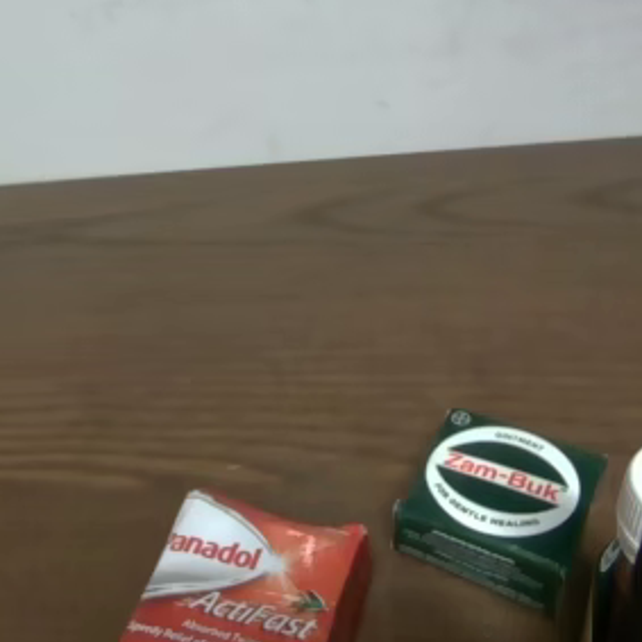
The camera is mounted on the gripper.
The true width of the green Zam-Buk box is 2.3 inches.
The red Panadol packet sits 9.0 inches from the camera.
